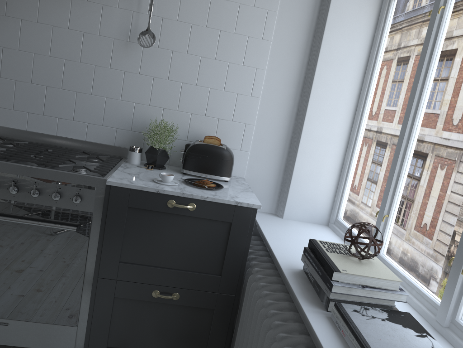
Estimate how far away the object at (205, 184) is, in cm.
208.3
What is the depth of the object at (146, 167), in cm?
222.8
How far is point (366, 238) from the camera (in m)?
1.50
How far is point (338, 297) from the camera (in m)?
1.56
